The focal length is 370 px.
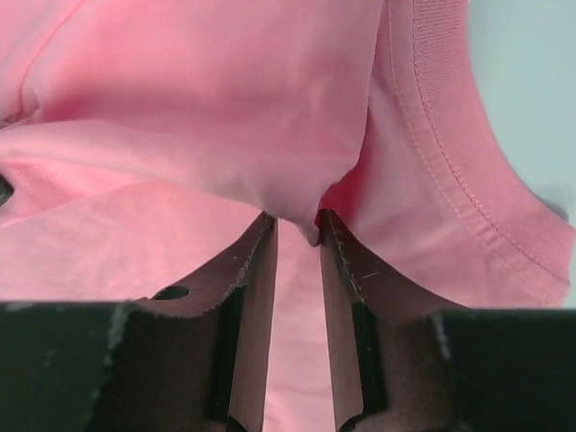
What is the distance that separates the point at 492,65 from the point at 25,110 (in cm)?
22.7

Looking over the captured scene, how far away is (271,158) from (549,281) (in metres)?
0.106

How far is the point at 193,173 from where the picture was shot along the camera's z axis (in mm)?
150

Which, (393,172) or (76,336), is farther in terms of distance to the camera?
(393,172)

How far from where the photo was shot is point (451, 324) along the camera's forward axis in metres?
0.033

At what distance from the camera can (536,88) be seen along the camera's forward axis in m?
0.107

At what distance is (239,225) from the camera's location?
0.541 feet

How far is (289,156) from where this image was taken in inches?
5.51

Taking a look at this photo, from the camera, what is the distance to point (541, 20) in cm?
10.2

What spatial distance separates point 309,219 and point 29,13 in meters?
0.164

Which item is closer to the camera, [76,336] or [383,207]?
[76,336]

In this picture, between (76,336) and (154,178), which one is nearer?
(76,336)

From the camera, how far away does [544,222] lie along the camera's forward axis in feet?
0.387

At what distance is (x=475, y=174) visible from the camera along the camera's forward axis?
11.9cm

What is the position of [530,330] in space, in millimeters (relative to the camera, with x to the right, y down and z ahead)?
(21, 10, 32)

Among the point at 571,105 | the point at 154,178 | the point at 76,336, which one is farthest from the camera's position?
the point at 154,178

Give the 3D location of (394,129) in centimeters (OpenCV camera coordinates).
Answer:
(3.5, -2.9, 12.3)

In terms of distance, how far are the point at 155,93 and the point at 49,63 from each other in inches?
2.39

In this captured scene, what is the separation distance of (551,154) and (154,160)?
14.5cm

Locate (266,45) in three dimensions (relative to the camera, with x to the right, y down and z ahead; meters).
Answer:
(-0.008, -0.063, 0.138)

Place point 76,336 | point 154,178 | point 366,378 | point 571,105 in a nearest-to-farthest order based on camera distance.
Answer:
1. point 76,336
2. point 366,378
3. point 571,105
4. point 154,178

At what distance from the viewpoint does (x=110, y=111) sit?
0.185 m

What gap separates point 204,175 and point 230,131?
0.021 m
